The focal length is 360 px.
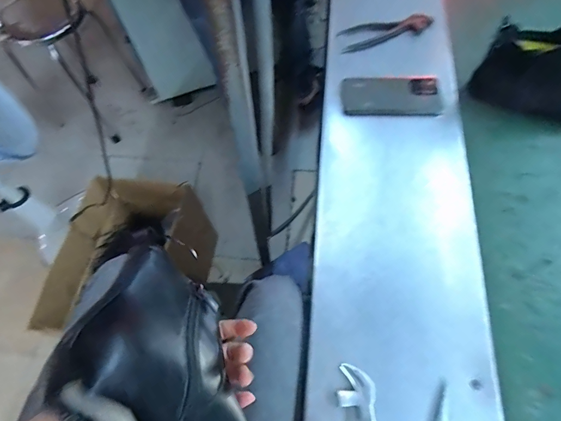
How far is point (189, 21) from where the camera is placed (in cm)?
117.4

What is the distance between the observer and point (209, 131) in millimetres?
1706

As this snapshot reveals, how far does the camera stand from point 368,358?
46.1 cm

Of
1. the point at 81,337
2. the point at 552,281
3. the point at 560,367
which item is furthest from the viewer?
the point at 552,281

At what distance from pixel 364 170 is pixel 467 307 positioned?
0.801ft

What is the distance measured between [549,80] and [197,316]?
68.0 centimetres

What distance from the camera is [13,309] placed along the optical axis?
1.366 metres

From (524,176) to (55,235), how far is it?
1.561 meters

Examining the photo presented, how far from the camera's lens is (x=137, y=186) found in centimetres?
100.8

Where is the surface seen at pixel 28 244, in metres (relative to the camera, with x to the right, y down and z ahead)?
(-1.005, 0.133, 1.421)

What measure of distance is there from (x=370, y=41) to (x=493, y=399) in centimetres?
62.6

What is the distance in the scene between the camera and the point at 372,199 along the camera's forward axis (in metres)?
0.552

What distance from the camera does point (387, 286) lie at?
1.634 ft

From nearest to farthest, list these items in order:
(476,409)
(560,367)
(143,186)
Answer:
(476,409) → (560,367) → (143,186)

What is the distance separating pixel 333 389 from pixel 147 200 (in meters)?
0.797

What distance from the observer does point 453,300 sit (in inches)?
18.83

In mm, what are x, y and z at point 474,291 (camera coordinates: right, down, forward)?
(260, 108, 477)

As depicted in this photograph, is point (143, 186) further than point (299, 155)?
No

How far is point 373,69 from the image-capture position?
0.673 m

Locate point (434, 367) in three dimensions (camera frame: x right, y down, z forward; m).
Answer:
(0.194, 0.197, 0.449)

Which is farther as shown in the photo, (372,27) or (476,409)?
(372,27)

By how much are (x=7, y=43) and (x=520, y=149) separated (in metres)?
1.526

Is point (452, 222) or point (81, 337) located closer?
point (81, 337)
